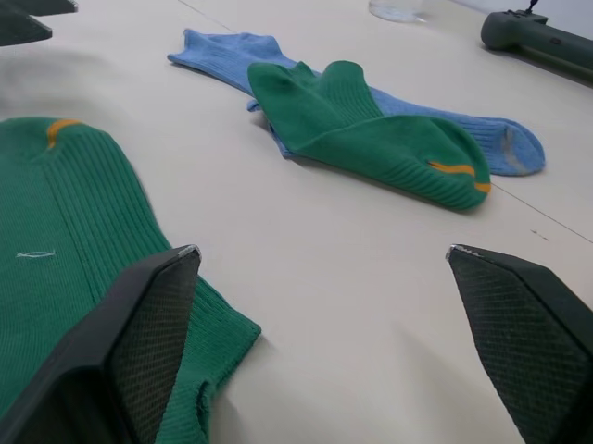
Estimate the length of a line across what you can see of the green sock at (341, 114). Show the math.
Real size ≈ 16.7 cm
Opposite edges: (249, 82), (486, 164)
Apparent size = √((486 - 249)² + (164 - 82)²) = 251 px
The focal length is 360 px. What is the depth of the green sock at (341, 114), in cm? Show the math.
Distance = focal length · real size / apparent size = 360 · 16.7 / 251 = 24.0 cm
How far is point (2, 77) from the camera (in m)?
0.270
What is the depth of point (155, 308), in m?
0.071
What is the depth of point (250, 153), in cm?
23.9
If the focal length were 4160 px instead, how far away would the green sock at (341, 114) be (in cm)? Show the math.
Distance = focal length · real size / apparent size = 4160 · 16.7 / 251 = 276.8 cm
